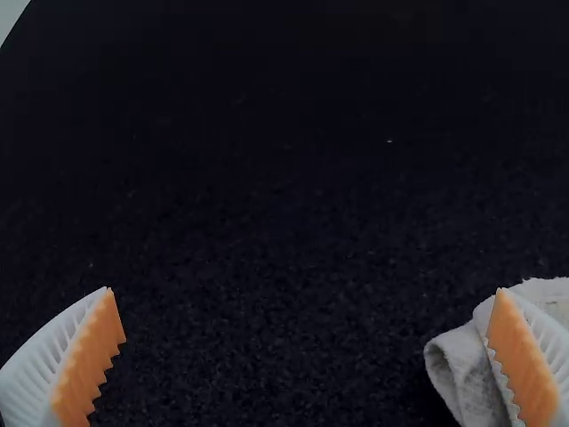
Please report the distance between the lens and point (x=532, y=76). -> 32.6 cm or so.
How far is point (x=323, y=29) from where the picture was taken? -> That's 36.1 cm.
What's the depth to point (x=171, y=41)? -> It's roughly 35.6 cm from the lens.
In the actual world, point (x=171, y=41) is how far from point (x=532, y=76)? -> Looks like 28.7 cm.
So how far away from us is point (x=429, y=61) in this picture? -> Looks like 33.0 cm.
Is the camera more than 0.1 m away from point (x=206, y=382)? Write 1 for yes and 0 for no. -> 1
